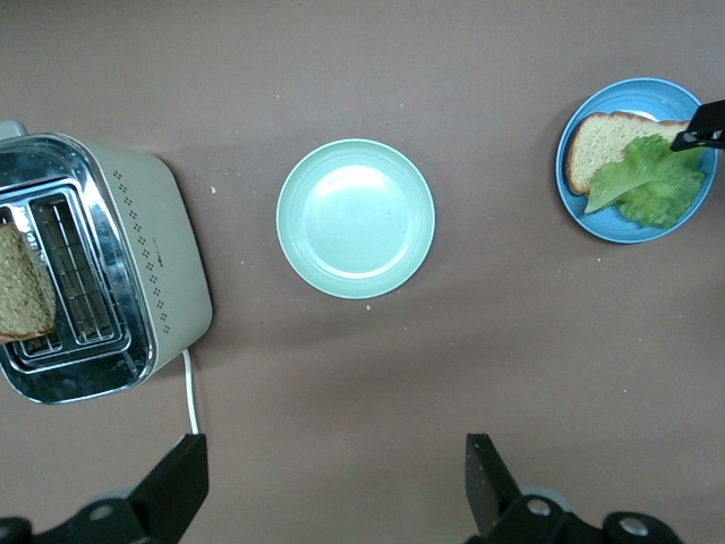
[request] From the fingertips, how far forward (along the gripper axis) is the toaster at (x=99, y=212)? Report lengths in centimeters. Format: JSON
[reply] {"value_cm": 23.8}
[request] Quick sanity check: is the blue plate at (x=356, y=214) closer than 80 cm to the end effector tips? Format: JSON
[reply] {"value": true}
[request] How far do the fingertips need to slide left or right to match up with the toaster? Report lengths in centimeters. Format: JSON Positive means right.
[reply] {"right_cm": -23.1}
